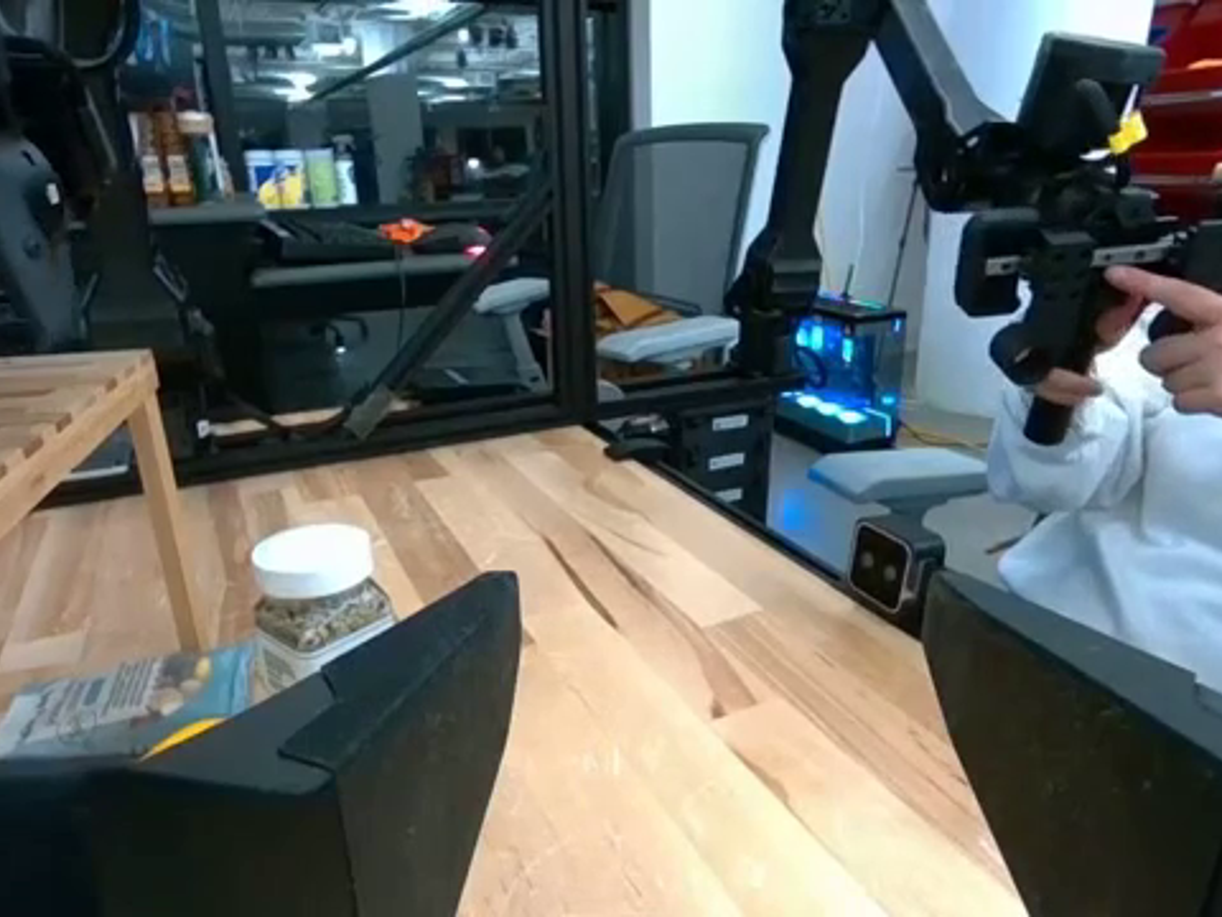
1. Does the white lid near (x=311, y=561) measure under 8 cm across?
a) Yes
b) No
a) Yes
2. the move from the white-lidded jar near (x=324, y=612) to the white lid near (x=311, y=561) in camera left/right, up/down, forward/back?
left by 0.5 cm, up by 1.9 cm, forward by 0.1 cm
